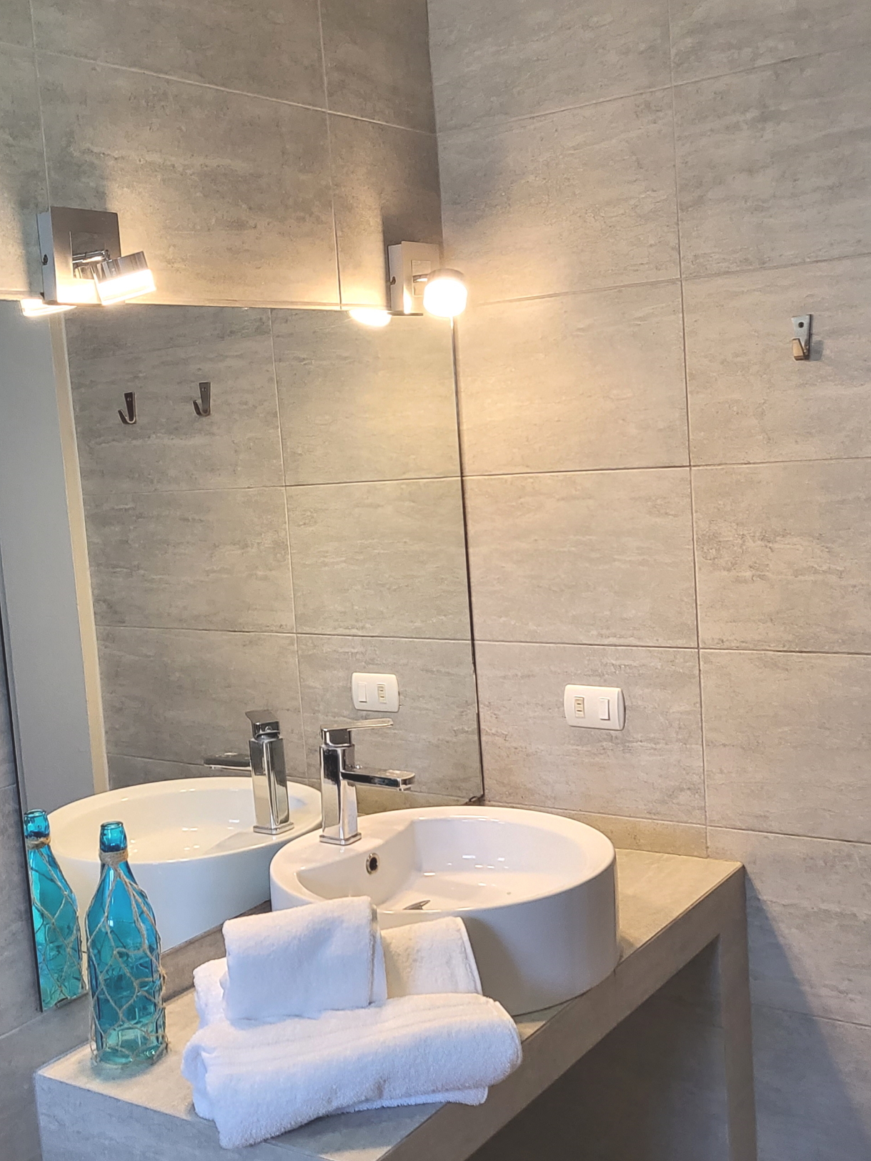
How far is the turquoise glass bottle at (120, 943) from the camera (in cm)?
173.3
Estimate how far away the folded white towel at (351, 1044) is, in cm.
159.0
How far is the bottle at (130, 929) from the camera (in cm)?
173.3
